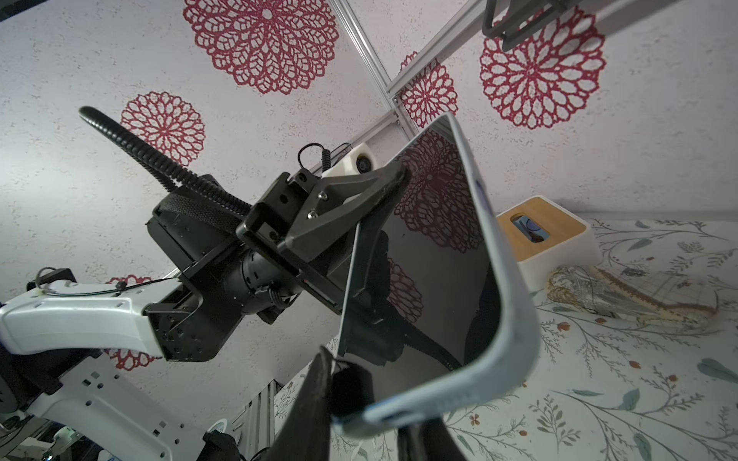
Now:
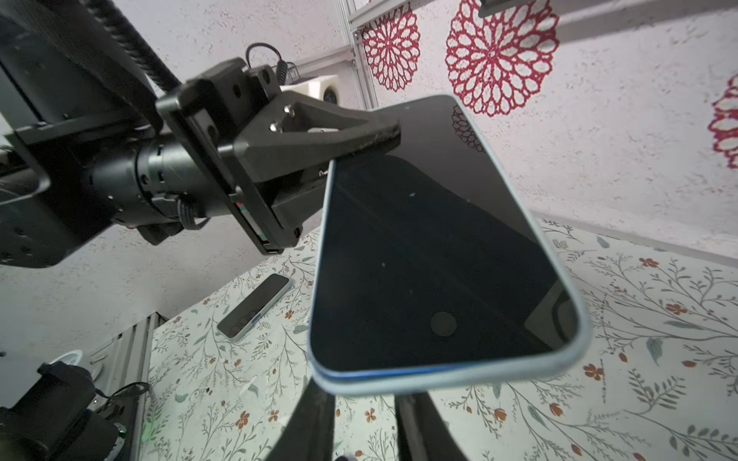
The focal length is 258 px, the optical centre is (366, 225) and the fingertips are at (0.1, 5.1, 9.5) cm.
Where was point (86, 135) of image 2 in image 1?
[216, 260]
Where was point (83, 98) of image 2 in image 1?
[210, 238]
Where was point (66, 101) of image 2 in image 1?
[202, 243]
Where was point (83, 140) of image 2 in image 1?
[215, 263]
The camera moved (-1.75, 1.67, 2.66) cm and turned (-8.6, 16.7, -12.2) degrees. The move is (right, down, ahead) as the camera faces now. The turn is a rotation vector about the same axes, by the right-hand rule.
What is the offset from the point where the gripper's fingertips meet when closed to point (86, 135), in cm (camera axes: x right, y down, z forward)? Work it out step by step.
Match in image 1: (216, 260)
Lens distortion: small, but non-square pixels can throw off triangulation
Estimated depth ≈ 14.9 cm
Right of the camera ≈ -16.2 cm
Down from the camera ≈ -4.9 cm
Offset = (right, down, depth) − fingertips = (-16.2, -4.9, 14.9) − (0.1, 5.1, 9.5) = (-16.3, -10.0, 5.4) cm
Is that point where the fingertips would close? no
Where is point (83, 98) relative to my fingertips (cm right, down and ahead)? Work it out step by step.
Match in image 1: (210, 238)
Lens distortion: small, but non-square pixels can throw off triangulation
Estimated depth ≈ 13.7 cm
Right of the camera ≈ -15.1 cm
Down from the camera ≈ -6.3 cm
Offset = (right, down, depth) − fingertips = (-15.1, -6.3, 13.7) − (0.1, 5.1, 9.5) = (-15.2, -11.4, 4.2) cm
Is that point where the fingertips would close? no
